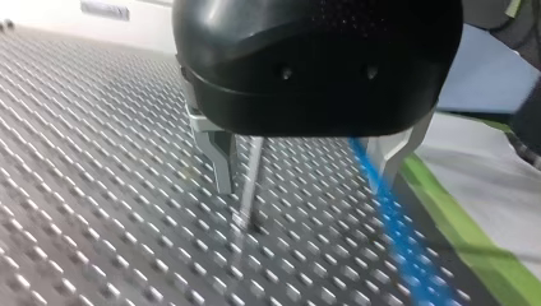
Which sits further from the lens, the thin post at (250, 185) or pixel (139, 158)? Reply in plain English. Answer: I think pixel (139, 158).
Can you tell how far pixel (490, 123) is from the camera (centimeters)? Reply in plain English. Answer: Around 73.8cm.
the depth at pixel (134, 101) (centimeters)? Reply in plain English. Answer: The camera is 42.1cm from pixel (134, 101).
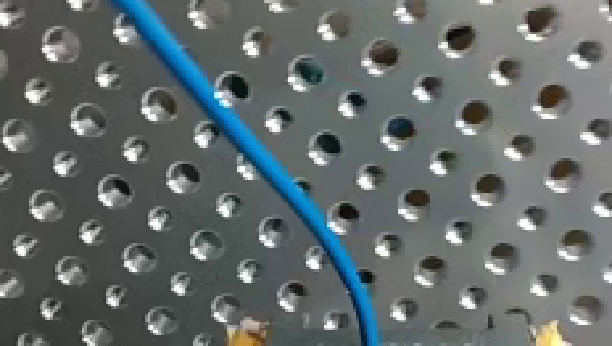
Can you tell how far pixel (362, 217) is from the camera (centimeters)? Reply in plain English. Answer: Around 21.7cm.
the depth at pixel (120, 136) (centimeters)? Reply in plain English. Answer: The camera is 22.0cm from pixel (120, 136).
